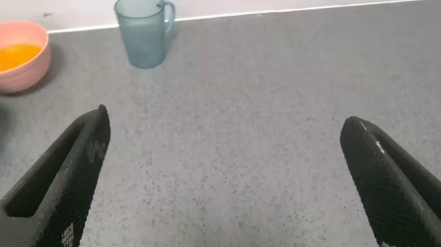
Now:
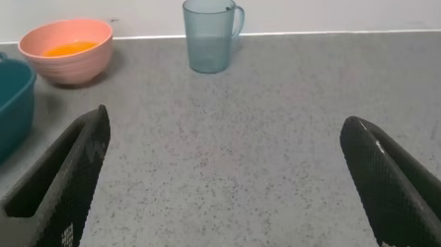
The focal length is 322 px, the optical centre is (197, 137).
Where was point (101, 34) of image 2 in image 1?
[36, 38]
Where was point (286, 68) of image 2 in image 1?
[217, 56]
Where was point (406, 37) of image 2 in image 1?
[323, 14]
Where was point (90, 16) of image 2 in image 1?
[21, 12]
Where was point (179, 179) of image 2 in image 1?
[129, 179]
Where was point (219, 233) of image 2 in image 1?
[166, 223]
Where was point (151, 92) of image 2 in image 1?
[95, 94]
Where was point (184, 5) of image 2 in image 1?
[116, 7]
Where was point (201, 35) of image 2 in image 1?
[135, 36]
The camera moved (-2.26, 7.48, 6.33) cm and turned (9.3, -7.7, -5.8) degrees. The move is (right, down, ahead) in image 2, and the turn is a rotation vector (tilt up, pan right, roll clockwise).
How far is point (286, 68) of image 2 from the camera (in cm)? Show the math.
In image 1: (217, 56)
Lens distortion: small
With the camera's turn undone = (217, 56) rotated by (-9.3, 7.7, 5.8) degrees = (265, 113)
Disparity in y = 113 - 68 = 45 px
Pixels from centre = 113 - 137 = -24 px
Depth = (focal length * move down - pixels from centre * move ahead) / disparity = (322 * 7.48 - (-24) * 6.33) / 45 = (2408.56 - (-151.92)) / 45 = 2560.48 / 45 = 56.9 cm
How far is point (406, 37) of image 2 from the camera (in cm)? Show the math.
In image 1: (323, 14)
Lens distortion: small
With the camera's turn undone = (323, 14) rotated by (-9.3, 7.7, 5.8) degrees = (379, 80)
Disparity in y = 80 - 37 = 43 px
Pixels from centre = 80 - 137 = -57 px
Depth = (focal length * move down - pixels from centre * move ahead) / disparity = (322 * 7.48 - (-57) * 6.33) / 43 = (2408.56 - (-360.81)) / 43 = 2769.37 / 43 = 64.4 cm
